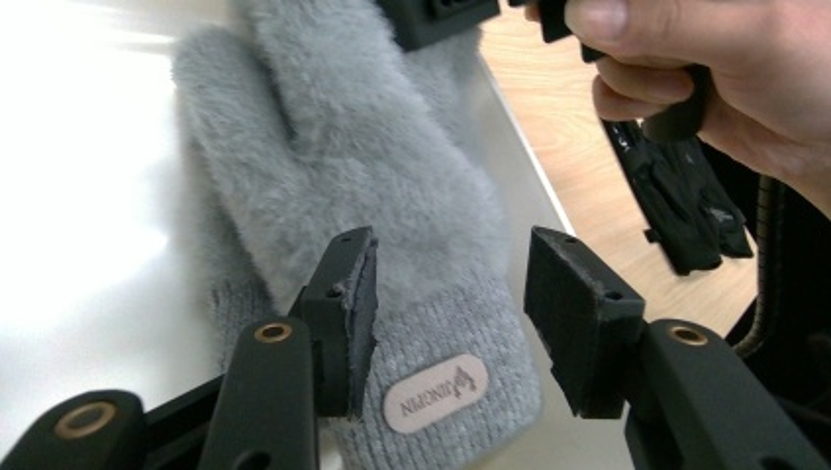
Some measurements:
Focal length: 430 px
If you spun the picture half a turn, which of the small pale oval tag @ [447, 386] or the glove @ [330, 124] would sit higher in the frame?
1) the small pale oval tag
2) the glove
1
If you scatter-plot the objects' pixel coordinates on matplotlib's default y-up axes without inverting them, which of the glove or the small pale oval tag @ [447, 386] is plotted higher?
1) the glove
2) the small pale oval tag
2
